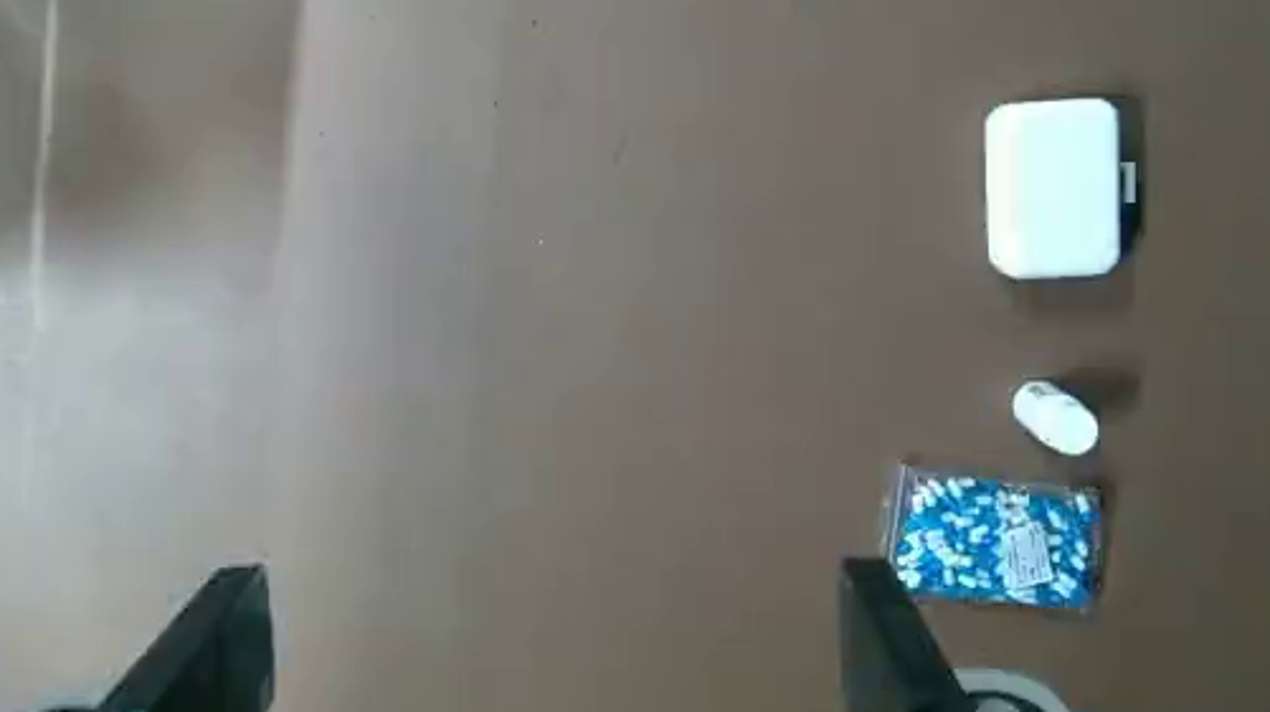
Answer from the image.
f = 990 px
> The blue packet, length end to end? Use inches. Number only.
6
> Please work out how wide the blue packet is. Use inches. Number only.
3
